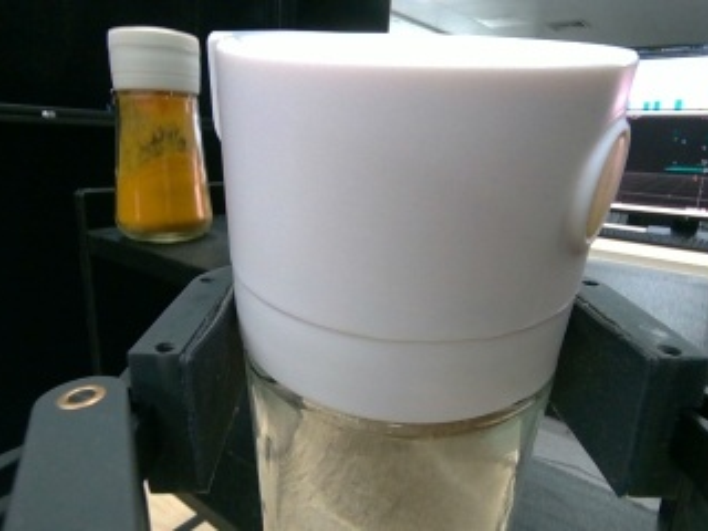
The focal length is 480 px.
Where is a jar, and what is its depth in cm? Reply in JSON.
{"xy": [410, 277], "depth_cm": 5.9}
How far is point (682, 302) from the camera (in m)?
0.226
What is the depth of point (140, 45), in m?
0.254
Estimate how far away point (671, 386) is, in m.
0.071
